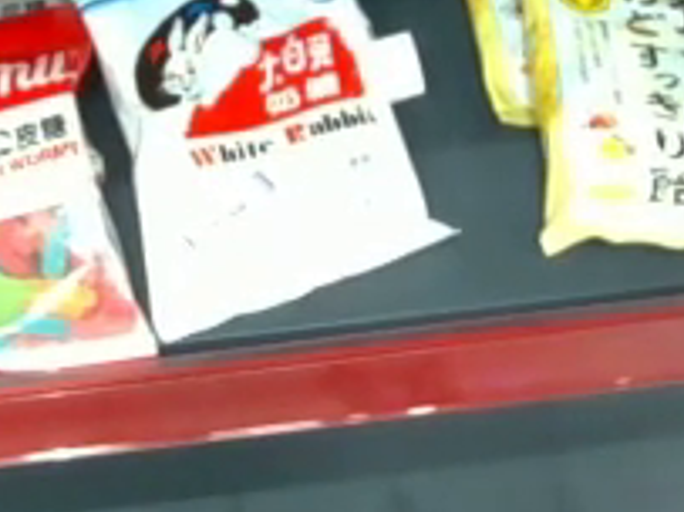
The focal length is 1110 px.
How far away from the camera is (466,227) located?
519 millimetres

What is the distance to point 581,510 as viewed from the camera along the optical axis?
880 mm

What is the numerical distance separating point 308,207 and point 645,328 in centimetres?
15.9

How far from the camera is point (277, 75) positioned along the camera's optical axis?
1.646 feet

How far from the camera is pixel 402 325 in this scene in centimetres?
49.2

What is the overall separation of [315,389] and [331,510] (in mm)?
386

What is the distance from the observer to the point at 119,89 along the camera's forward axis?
49.3 cm

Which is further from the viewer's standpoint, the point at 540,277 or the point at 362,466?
the point at 362,466

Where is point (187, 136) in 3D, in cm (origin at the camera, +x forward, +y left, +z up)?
(48.4, 7.0, 5.3)

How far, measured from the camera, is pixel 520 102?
0.55 meters

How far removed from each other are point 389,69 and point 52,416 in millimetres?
224

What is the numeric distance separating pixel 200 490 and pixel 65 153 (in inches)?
17.42

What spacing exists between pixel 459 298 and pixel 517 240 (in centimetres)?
4.2

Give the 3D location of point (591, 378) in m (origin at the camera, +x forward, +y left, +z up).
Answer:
(0.526, -0.109, -0.054)

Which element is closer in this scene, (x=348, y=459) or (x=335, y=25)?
(x=335, y=25)

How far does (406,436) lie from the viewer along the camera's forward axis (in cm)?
89.6

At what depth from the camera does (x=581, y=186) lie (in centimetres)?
51.3

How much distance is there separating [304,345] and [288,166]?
0.08 meters

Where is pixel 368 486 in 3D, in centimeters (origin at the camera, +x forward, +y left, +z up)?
(86.9, -1.5, -17.3)

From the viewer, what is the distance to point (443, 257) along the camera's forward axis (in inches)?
20.04
